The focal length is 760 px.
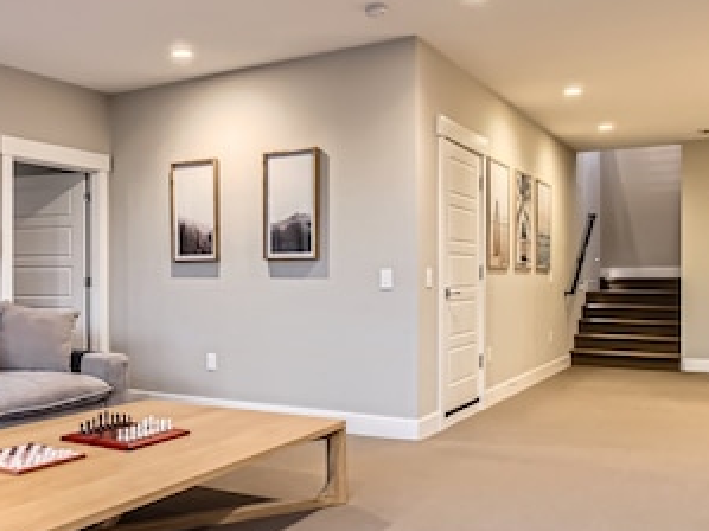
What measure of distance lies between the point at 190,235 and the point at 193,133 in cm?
77

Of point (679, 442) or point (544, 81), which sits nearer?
point (679, 442)

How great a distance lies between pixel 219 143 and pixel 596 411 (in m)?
3.53

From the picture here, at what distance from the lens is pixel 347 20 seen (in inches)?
176

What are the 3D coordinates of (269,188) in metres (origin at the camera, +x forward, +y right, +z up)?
(5.29, -0.61, 0.54)

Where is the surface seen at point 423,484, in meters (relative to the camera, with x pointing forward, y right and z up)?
(3.84, 0.33, -1.09)

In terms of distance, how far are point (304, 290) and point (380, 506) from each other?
2.01 m

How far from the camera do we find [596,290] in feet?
36.4

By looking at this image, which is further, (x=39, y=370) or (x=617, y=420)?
(x=617, y=420)

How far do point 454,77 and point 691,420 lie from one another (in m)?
2.99

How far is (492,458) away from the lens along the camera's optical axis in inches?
175

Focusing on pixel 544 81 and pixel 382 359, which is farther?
pixel 544 81

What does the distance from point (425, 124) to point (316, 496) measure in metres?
2.54

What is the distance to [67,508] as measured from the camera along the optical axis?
2027 millimetres

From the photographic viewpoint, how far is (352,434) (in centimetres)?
494

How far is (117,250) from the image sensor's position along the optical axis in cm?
590

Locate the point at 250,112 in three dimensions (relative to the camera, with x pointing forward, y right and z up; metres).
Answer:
(5.39, -0.76, 1.10)

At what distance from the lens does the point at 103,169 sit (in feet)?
19.3

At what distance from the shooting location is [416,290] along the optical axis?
484cm

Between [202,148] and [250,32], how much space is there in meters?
1.21

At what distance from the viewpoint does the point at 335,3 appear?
4200 mm
